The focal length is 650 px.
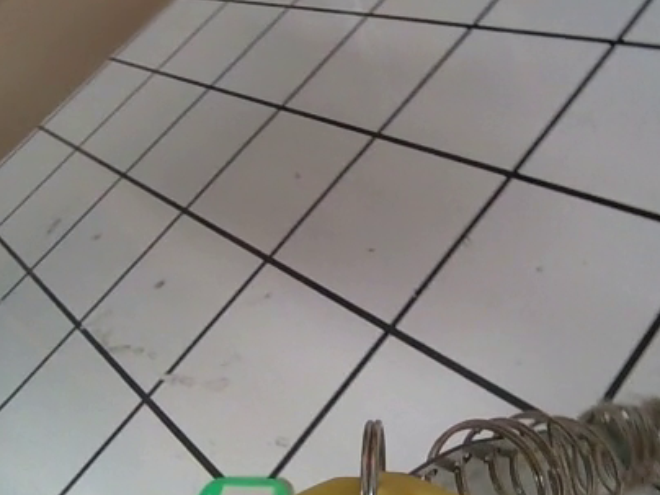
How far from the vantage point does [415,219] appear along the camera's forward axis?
333mm

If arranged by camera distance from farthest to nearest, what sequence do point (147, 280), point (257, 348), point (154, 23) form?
point (154, 23), point (147, 280), point (257, 348)

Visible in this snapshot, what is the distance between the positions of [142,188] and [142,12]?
356 millimetres

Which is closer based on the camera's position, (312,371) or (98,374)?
(312,371)

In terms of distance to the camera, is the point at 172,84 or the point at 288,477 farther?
the point at 172,84

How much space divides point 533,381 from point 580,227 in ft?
0.251

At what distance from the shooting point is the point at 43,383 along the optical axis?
0.395 meters

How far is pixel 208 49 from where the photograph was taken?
580 millimetres

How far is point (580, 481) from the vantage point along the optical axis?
7.73 inches

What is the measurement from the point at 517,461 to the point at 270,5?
1.572 ft

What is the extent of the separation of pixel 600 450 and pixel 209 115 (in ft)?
1.280

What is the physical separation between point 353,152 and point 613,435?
0.766 feet

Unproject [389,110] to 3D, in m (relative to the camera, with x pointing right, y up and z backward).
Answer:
(0.037, 0.084, -0.401)

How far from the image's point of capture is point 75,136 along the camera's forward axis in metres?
0.599

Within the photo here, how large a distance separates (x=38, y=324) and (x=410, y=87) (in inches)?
11.45

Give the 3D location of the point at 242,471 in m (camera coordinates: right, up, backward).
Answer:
(-0.039, -0.100, -0.287)

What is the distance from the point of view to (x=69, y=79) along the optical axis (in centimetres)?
72.2

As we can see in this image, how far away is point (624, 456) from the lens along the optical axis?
201mm

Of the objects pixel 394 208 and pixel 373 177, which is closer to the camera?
pixel 394 208

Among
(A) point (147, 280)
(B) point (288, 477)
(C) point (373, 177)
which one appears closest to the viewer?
(B) point (288, 477)

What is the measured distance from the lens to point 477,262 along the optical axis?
0.297 meters

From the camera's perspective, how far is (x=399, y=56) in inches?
16.99

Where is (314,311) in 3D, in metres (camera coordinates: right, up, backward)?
(-0.008, -0.032, -0.326)
